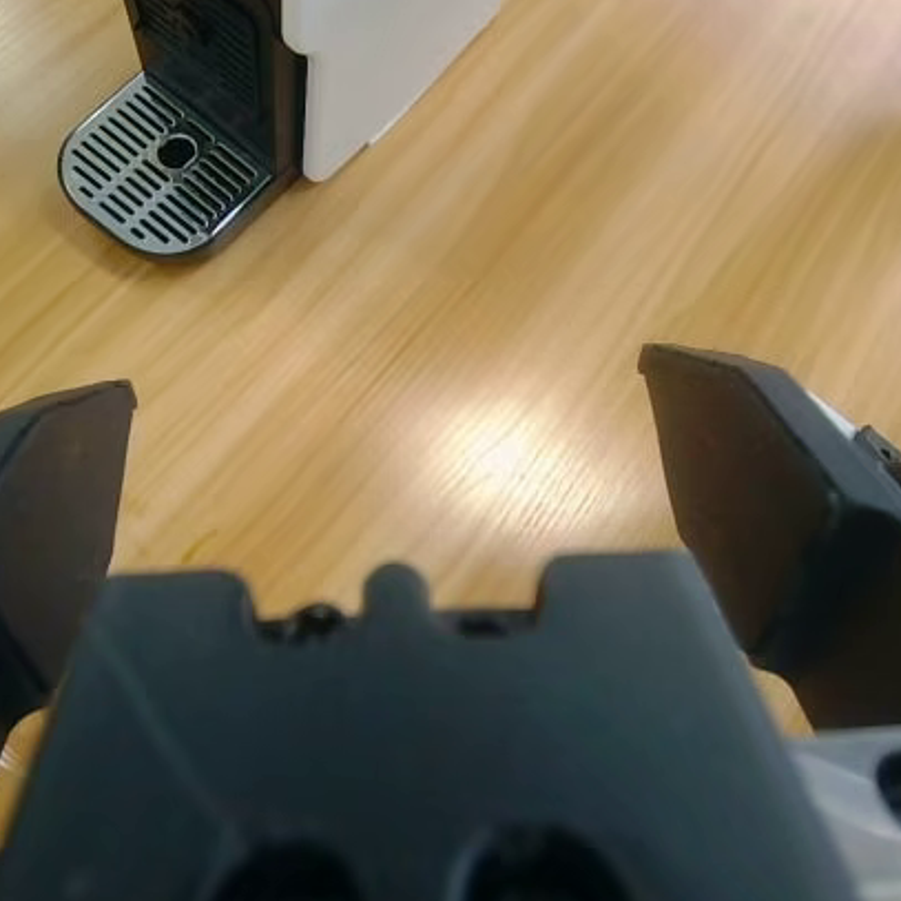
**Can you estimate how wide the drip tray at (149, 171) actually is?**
Approximately 3.4 in.

